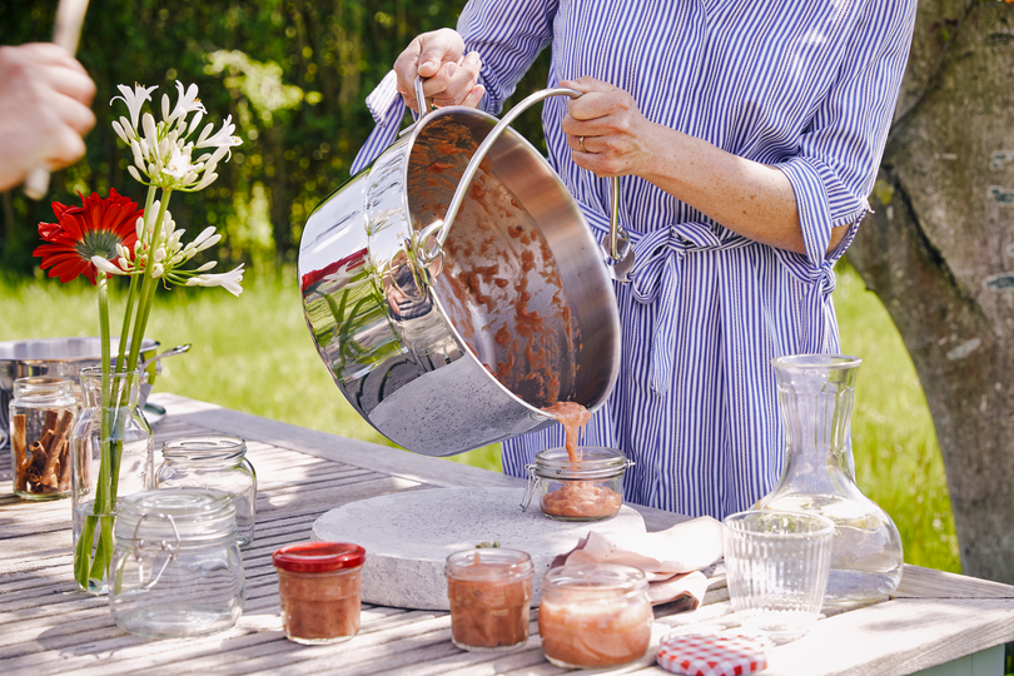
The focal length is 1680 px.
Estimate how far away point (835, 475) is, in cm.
141.6
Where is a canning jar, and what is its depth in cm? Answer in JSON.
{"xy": [175, 563], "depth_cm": 133.3}
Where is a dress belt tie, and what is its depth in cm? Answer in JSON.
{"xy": [665, 282], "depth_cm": 182.8}
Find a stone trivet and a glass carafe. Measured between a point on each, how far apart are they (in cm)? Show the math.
Stone trivet: at (448, 531), depth ≈ 152.2 cm
Glass carafe: at (831, 477), depth ≈ 141.5 cm
Gap across the image ≈ 33.0 cm
Depth gap = 152.2 - 141.5 = 10.7 cm
Straight-line distance = sqrt(gap across the image^2 + depth gap^2) = sqrt(33.0^2 + 10.7^2) = 34.7 cm
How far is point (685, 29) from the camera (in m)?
1.827
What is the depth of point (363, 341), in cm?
146.7
